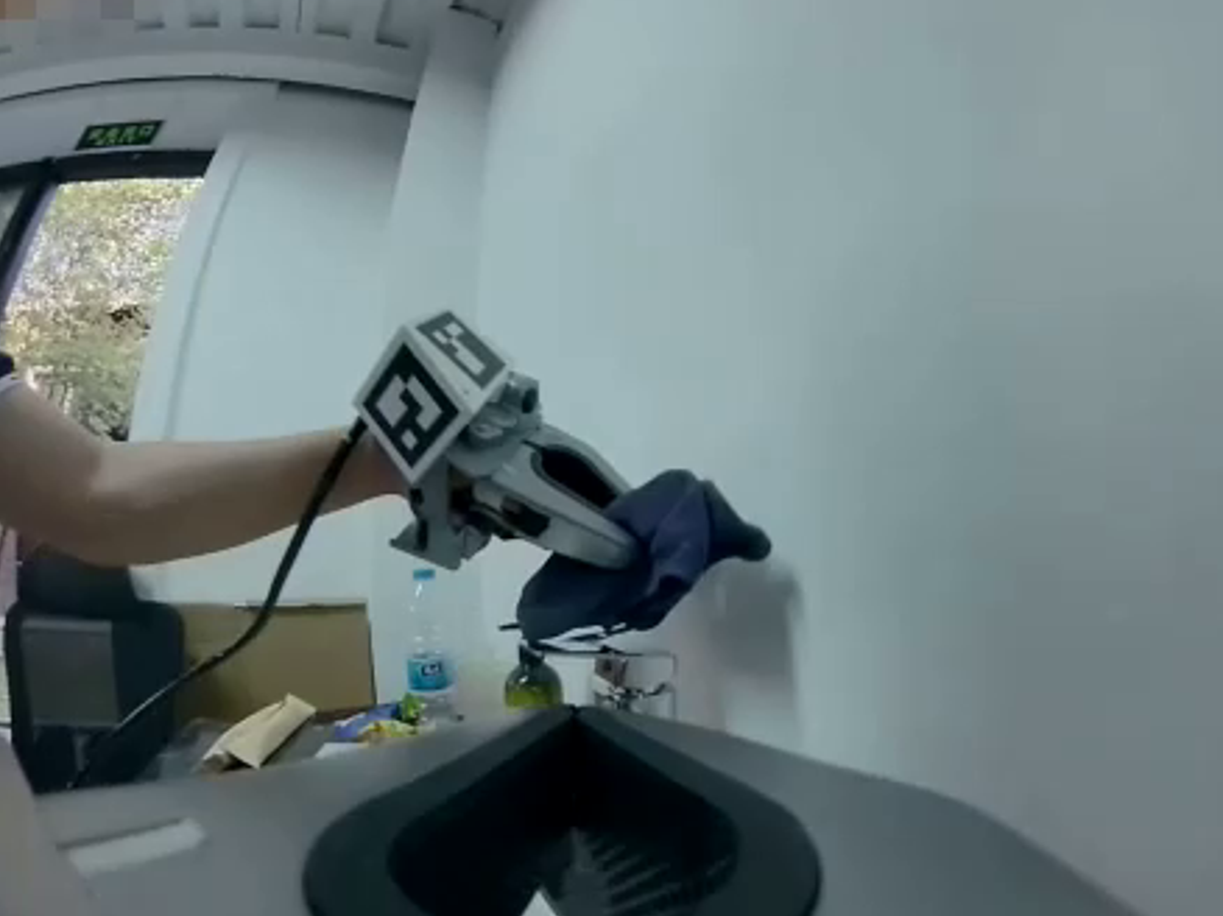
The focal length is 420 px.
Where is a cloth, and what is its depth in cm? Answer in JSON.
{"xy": [677, 515], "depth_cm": 22.9}
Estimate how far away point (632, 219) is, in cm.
37.8
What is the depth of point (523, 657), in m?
0.396
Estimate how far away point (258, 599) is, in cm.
81.9
